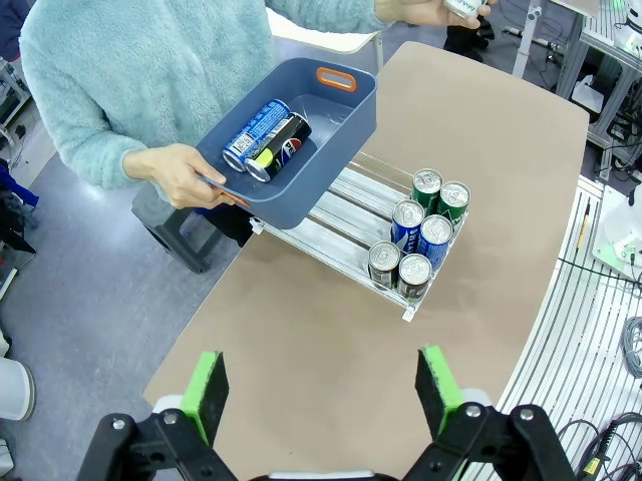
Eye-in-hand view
Between the dispenser at (336, 223) and pixel (119, 290), the one that lies farther from the camera is pixel (119, 290).
Seen from the camera, of pixel (147, 414) and pixel (294, 134) the further one is pixel (147, 414).
From where the picture was taken, pixel (534, 230) is about 67.0 centimeters away.
Along the camera's viewing axis, pixel (183, 278) is 178.1 centimeters out.
The distance separating the dispenser at (336, 223) and pixel (119, 290) is roughly 161.6 centimeters.
Measured in 3D, the distance from pixel (498, 197) to pixel (294, 134) is 45.9 centimeters.
Pixel (229, 460) has a depth from the camera of 57.9 centimeters.
